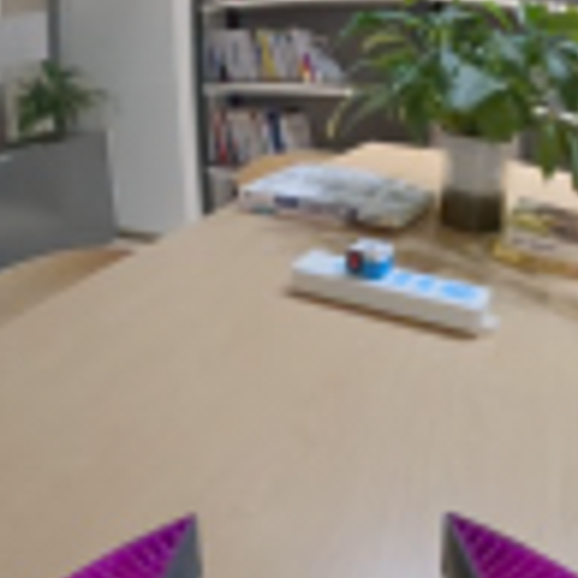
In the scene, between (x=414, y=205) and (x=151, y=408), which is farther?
(x=414, y=205)

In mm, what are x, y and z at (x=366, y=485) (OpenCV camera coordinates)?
(46, 118, 296)

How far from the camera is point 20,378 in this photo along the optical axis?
1.305 feet

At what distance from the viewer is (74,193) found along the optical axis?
247.0 cm

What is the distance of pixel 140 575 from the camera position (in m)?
0.112

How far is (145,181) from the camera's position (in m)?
2.582

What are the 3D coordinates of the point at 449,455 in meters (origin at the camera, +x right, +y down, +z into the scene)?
(0.104, 0.107, 0.314)

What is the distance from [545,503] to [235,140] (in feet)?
7.836

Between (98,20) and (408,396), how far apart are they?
269.6 centimetres

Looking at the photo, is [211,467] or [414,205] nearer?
[211,467]

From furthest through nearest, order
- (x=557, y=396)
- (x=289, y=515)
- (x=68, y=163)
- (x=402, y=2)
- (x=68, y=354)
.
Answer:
1. (x=68, y=163)
2. (x=402, y=2)
3. (x=68, y=354)
4. (x=557, y=396)
5. (x=289, y=515)

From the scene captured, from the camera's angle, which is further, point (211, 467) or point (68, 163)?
point (68, 163)

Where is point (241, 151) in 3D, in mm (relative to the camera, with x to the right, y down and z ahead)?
(-234, -668, 2474)

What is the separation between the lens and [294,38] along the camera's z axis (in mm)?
2100

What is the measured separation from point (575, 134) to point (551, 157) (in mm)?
43

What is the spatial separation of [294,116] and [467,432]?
2.180 metres

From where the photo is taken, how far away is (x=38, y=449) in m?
0.321

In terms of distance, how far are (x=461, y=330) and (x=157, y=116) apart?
227.0 centimetres

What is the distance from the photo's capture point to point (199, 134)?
7.958 feet

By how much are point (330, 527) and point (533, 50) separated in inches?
21.20

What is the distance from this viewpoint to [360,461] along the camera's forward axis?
1.033ft

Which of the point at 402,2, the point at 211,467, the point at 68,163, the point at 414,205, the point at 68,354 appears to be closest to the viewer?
the point at 211,467

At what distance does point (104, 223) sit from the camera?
269.7 cm
